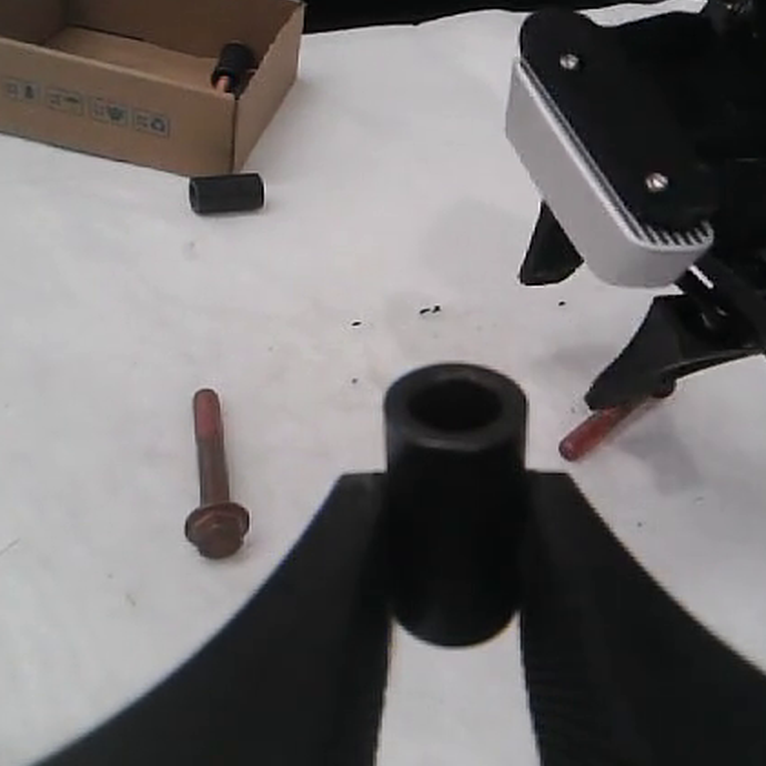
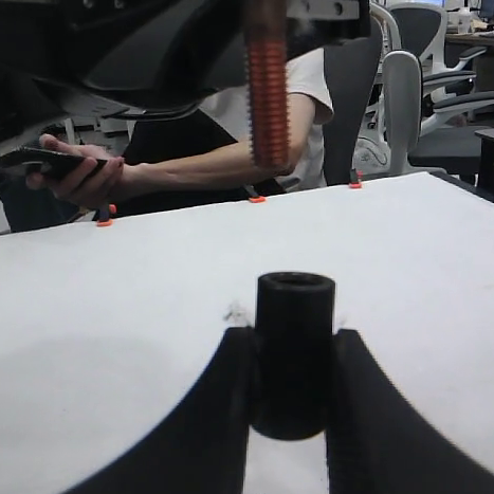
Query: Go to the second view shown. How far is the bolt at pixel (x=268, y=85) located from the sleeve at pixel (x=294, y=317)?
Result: roughly 46 mm
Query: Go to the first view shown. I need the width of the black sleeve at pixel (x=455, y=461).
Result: roughly 17 mm
